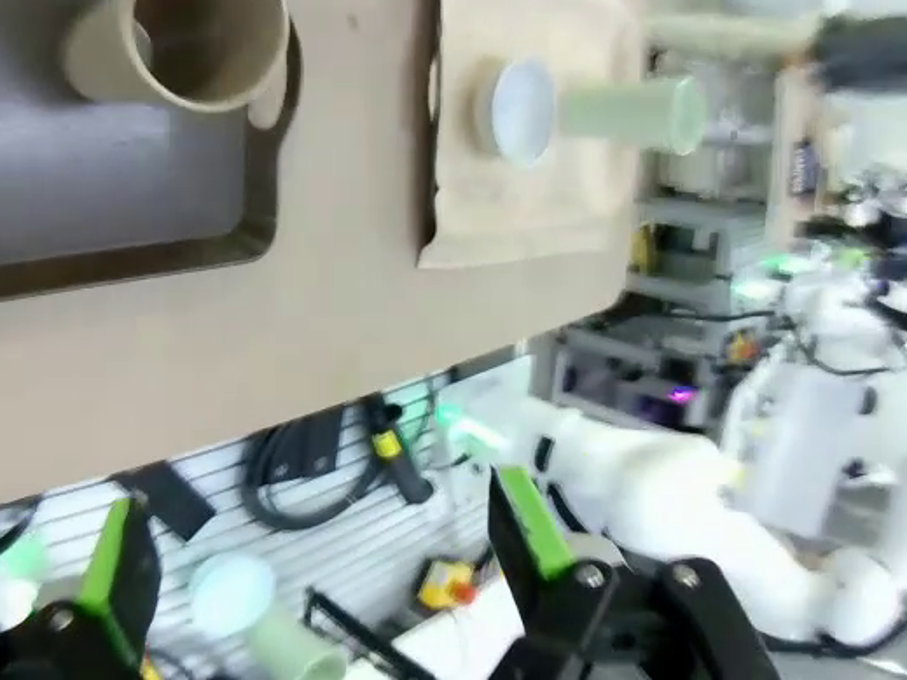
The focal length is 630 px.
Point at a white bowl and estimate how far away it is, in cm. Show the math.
Position in the image: (514, 104)
Opposite edges: (515, 62), (515, 165)
Apparent size = 165 − 62 = 103 px
Physical size ≈ 10.9 cm
Depth = focal length × physical size ÷ apparent size = 630 × 10.9 ÷ 103 = 66.7 cm
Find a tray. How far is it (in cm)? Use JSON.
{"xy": [28, 189], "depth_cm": 37.8}
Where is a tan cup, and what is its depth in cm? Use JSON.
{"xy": [191, 32], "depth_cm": 37.3}
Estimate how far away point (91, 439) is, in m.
0.443
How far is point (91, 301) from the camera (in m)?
0.427
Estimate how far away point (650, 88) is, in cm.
65.3
